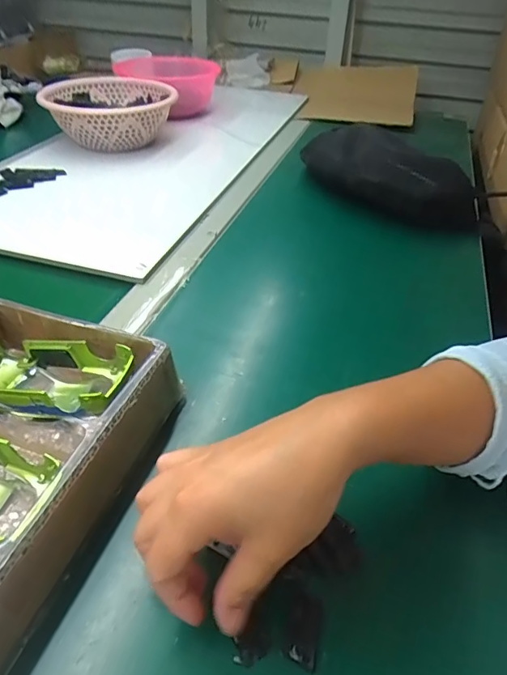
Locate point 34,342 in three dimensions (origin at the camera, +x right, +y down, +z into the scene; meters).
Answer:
(-0.159, 0.004, 0.340)

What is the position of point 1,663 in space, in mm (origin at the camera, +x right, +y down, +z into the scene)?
(-113, 146, 209)

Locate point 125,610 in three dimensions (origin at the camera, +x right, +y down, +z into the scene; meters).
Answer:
(-0.067, 0.143, 0.244)

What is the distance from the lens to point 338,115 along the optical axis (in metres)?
1.04

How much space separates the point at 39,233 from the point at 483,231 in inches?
22.42

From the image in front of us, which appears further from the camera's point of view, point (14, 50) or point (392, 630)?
point (14, 50)

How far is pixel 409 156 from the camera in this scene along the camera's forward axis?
23.69 inches

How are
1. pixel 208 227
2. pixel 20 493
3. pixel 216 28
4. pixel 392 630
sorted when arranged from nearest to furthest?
pixel 392 630 < pixel 20 493 < pixel 208 227 < pixel 216 28

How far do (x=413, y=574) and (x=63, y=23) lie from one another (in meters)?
1.57

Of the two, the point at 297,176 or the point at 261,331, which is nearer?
the point at 261,331

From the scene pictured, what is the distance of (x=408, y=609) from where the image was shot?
0.840ft

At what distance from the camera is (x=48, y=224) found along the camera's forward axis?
0.63 meters

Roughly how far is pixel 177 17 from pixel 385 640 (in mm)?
1274

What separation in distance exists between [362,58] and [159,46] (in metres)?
0.52

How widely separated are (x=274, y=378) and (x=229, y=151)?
1.758ft

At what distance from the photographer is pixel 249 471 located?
0.685 ft

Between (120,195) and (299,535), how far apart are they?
2.074 feet

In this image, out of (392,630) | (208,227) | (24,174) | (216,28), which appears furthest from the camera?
(216,28)

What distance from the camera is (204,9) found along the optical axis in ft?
3.37

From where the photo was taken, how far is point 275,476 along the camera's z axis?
8.20 inches

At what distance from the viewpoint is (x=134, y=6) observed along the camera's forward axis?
116.1 cm

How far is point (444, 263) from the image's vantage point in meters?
0.62

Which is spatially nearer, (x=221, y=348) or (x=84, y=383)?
(x=84, y=383)
